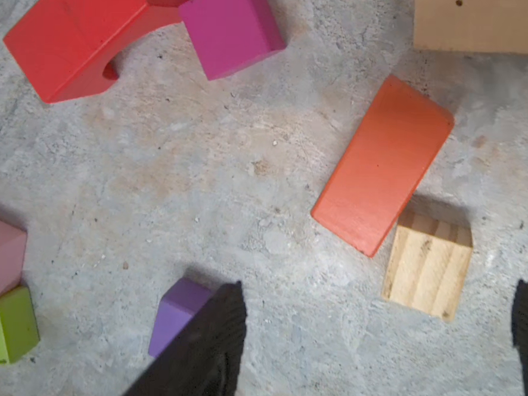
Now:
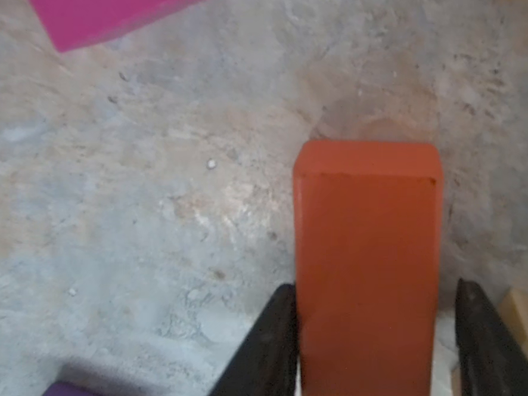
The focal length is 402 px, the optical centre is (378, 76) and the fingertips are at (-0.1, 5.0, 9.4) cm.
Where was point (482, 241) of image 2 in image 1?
[425, 190]
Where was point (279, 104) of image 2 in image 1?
[311, 108]
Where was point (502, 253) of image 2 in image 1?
[437, 199]
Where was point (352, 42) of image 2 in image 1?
[348, 75]
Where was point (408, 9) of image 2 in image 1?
[376, 57]
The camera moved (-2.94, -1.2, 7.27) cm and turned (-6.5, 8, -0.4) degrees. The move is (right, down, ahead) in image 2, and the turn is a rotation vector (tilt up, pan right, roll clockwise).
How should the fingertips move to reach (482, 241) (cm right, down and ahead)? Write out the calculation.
In image 1: (425, 190)
Lens distortion: small
Without the rotation = (425, 190) rotated by (6.5, -8, 0.4) degrees = (368, 142)
Parallax in x = 368 - 482 = -114 px
Pixels from centre = 368 - 378 = -10 px
Depth = (focal length * move right - pixels from centre * move ahead) / parallax = (402 * (-2.94) - (-10) * 7.27) / (-114) = (-1181.88 - (-72.7)) / (-114) = -1109.18 / (-114) = 9.7 cm
Right of the camera: about 2.5 cm
Down from the camera: about 3.7 cm
From the fingertips = (right, down, depth) - fingertips = (2.5, 3.7, 9.7) - (-0.1, 5.0, 9.4) = (2.6, -1.3, 0.3) cm
Would the fingertips close on that exact spot? maybe
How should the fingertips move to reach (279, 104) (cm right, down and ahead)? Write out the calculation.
In image 1: (311, 108)
Lens distortion: small
Without the rotation = (311, 108) rotated by (6.5, -8, 0.4) degrees = (252, 62)
Parallax in y = 62 - 104 = -42 px
Pixels from centre = 62 - 76 = -14 px
Depth = (focal length * move down - pixels from centre * move ahead) / parallax = (402 * (-1.2) - (-14) * 7.27) / (-42) = (-482.4 - (-101.78)) / (-42) = -380.62 / (-42) = 9.1 cm
Right of the camera = (x - centre x) * depth / focal length = (279 - 378) * 9.1 / 402 = -2.2 cm
Down from the camera = (y - centre y) * depth / focal length = (104 - 76) * 9.1 / 402 = 0.6 cm
From the fingertips = (right, down, depth) - fingertips = (-2.2, 0.6, 9.1) - (-0.1, 5.0, 9.4) = (-2.1, -4.4, -0.3) cm
Would the fingertips close on that exact spot? no
